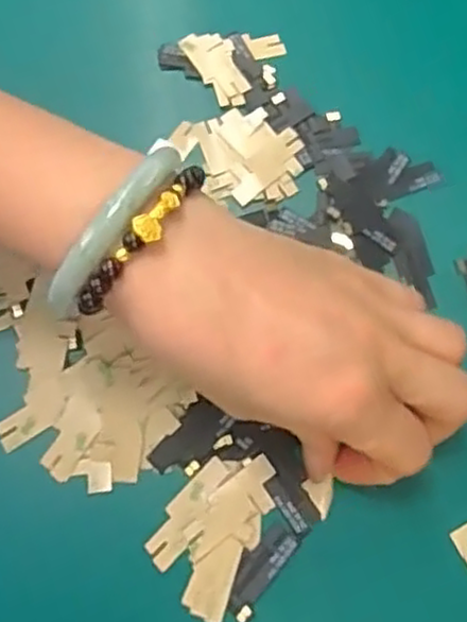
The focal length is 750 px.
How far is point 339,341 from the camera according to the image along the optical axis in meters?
0.24

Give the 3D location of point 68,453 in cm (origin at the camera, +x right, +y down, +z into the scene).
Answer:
(-6.2, 5.3, 30.1)

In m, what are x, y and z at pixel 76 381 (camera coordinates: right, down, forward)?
(-0.060, 0.026, 0.305)

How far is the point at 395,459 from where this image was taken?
25.3 cm

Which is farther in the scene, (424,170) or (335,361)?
(424,170)

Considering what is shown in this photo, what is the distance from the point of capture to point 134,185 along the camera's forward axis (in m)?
0.23

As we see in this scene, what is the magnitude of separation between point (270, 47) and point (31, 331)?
16.7 cm

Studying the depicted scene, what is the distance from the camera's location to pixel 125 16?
5.019ft

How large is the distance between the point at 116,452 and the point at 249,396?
0.08m

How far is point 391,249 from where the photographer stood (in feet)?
1.04

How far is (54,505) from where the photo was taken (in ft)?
1.24

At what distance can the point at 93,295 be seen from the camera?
0.769 ft

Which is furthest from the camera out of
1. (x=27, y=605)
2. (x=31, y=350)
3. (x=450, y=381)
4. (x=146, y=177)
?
(x=27, y=605)

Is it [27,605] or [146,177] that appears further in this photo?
[27,605]

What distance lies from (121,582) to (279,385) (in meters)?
0.19

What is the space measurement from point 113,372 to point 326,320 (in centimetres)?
10.1

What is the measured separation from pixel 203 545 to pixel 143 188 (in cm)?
13.7

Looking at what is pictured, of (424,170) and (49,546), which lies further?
(49,546)

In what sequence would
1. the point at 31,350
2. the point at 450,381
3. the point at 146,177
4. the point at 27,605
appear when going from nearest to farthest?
1. the point at 146,177
2. the point at 450,381
3. the point at 31,350
4. the point at 27,605

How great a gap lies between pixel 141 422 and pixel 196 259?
0.09 m

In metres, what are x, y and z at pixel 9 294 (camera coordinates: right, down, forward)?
(-0.091, -0.008, 0.317)

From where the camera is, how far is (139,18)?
1522 millimetres

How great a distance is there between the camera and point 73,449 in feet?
0.99
